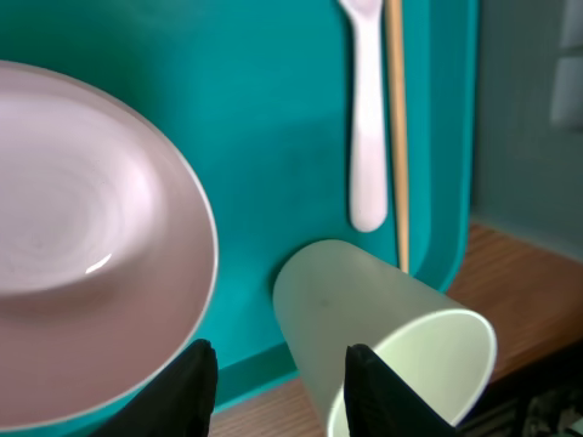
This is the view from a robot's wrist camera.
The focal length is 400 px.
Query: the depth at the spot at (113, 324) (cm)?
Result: About 16.3 centimeters
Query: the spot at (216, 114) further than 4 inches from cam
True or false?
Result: True
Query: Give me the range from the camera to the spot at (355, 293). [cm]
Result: About 16.0 centimeters
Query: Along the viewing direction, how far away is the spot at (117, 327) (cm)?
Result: About 16.2 centimeters
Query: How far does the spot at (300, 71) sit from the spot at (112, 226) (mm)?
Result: About 106 millimeters
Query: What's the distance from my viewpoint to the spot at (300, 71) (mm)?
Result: About 176 millimeters
